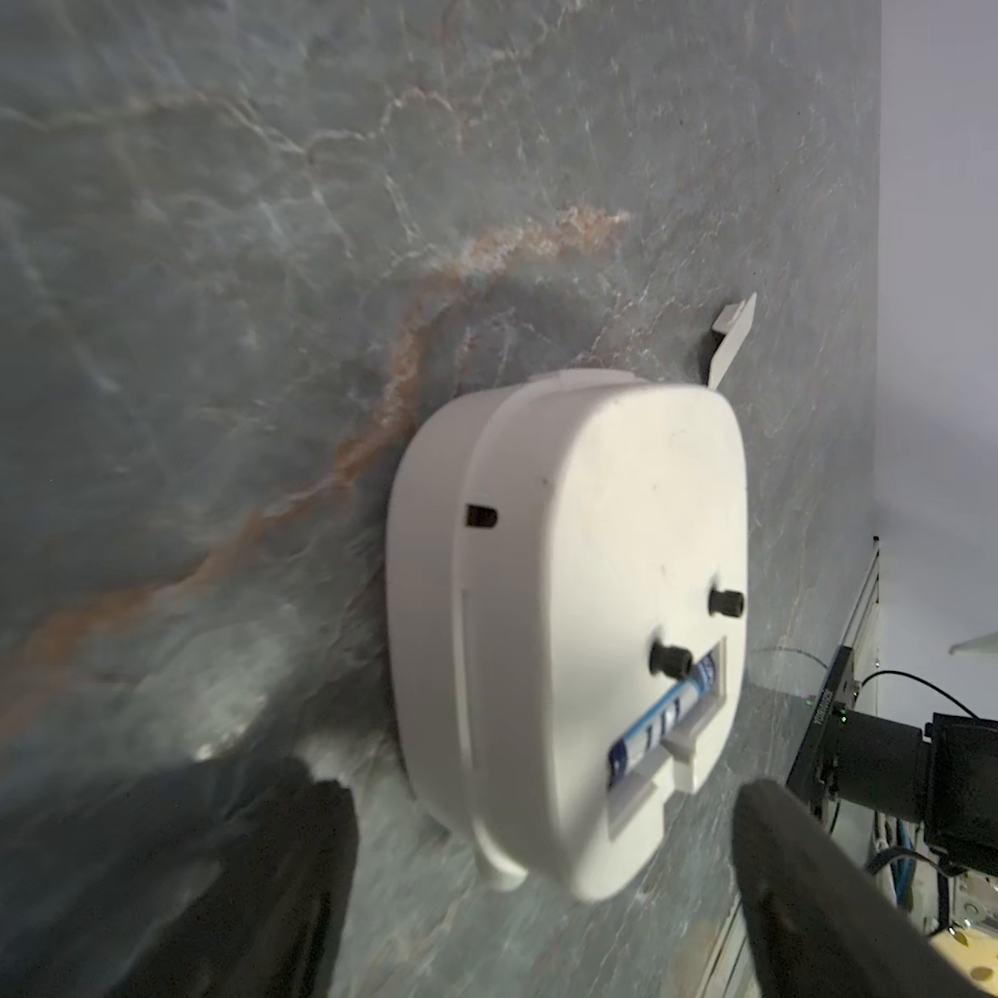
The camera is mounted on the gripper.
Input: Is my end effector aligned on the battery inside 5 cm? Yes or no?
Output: Yes.
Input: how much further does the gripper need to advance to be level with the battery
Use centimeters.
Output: About 1.7 cm.
